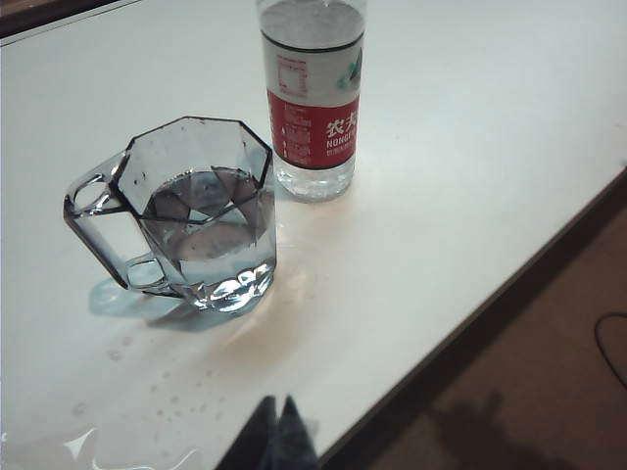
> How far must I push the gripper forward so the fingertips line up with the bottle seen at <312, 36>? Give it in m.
around 0.221 m
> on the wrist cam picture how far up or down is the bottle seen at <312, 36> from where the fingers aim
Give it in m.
0.055 m up
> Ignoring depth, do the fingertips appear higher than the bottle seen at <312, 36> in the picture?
no
